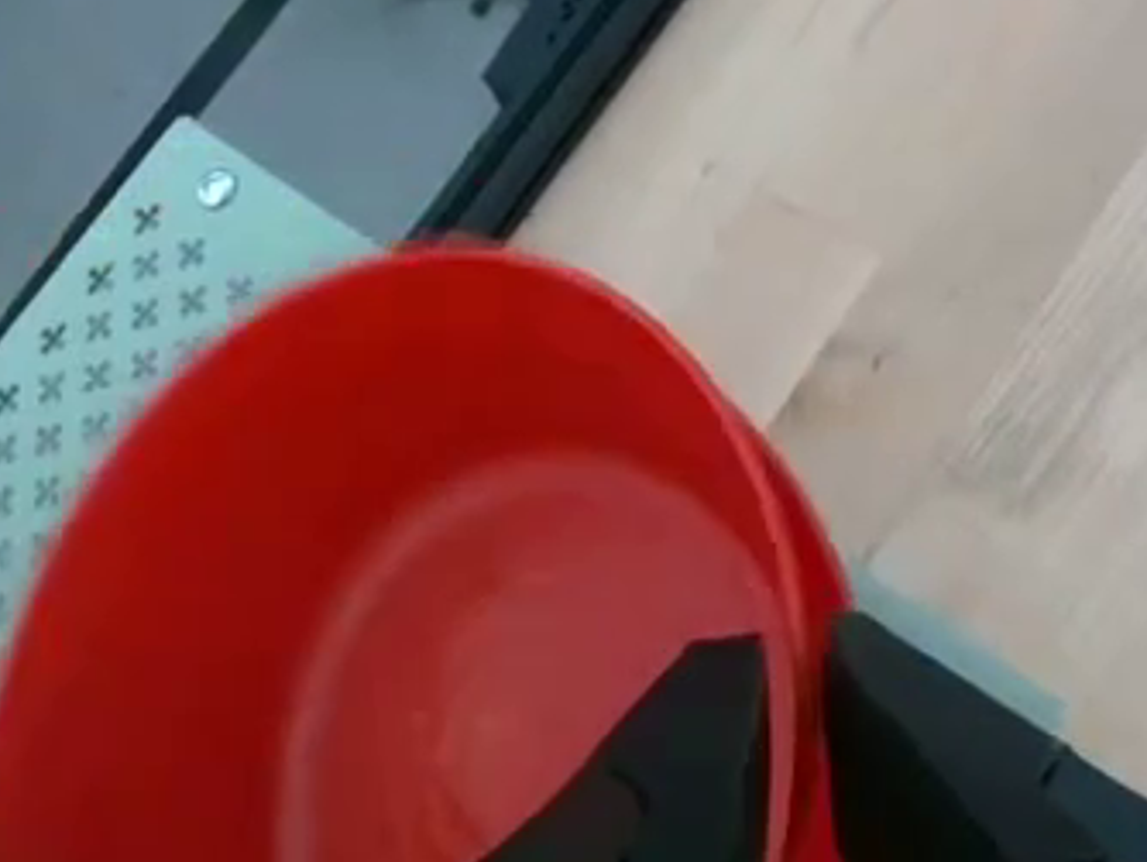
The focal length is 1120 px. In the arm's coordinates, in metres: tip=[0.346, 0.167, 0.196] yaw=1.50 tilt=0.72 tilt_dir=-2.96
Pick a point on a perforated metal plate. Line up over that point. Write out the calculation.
Perforated metal plate: pixel (84, 376)
Where the gripper would land: (885, 781)
Error right in the picture ~ -0.152 m
Error up in the picture ~ 0.075 m
Picture right, in the arm's axes = (cos(yaw), sin(yaw)) = (cos(1.50), sin(1.50)) = (0.071, 0.997)
Picture up, in the arm's axes = (-sin(yaw), cos(yaw)) = (-0.997, 0.071)
Move = error right * picture right + error up * picture up = -0.152 * (0.071, 0.997) + 0.075 * (-0.997, 0.071) = (-0.086, -0.146) m
Goal = tip + move = (0.346, 0.167) + (-0.086, -0.146) = (0.260, 0.021) m
Distance to move = sqrt((-0.086)**2 + (-0.146)**2) = 0.169 m
Lined up to begin with (within 0.02 m)? 0.169 >= 0.02, so no
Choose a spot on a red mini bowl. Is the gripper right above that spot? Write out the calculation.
Red mini bowl: pixel (393, 685)
Where the gripper would land: (885, 781)
Error right in the picture ~ -0.060 m
Error up in the picture ~ 0.005 m
Picture right, in the arm's axes = (cos(yaw), sin(yaw)) = (cos(1.50), sin(1.50)) = (0.071, 0.997)
Picture up, in the arm's axes = (-sin(yaw), cos(yaw)) = (-0.997, 0.071)
Move = error right * picture right + error up * picture up = -0.060 * (0.071, 0.997) + 0.005 * (-0.997, 0.071) = (-0.009, -0.059) m
Goal = tip + move = (0.346, 0.167) + (-0.009, -0.059) = (0.337, 0.108) m
Distance to move = sqrt((-0.009)**2 + (-0.059)**2) = 0.060 m
Lined up (within 0.02 m)? 0.060 >= 0.02, so no
